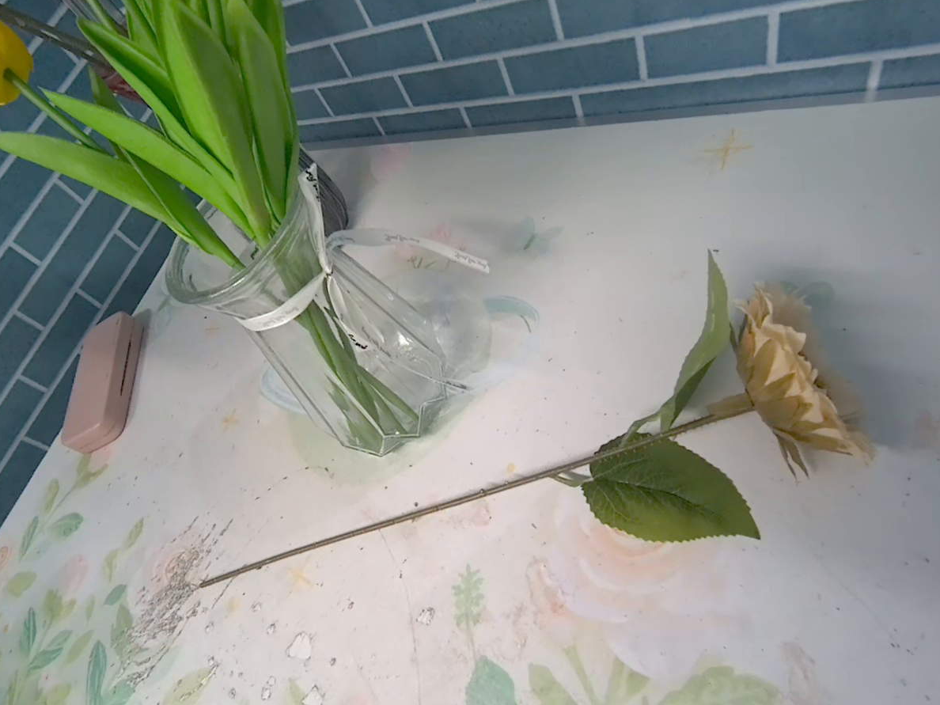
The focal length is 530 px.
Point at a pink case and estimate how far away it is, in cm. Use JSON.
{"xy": [103, 384], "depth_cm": 59.4}
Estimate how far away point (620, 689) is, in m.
0.282
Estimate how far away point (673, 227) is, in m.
0.385
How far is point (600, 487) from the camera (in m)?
0.314
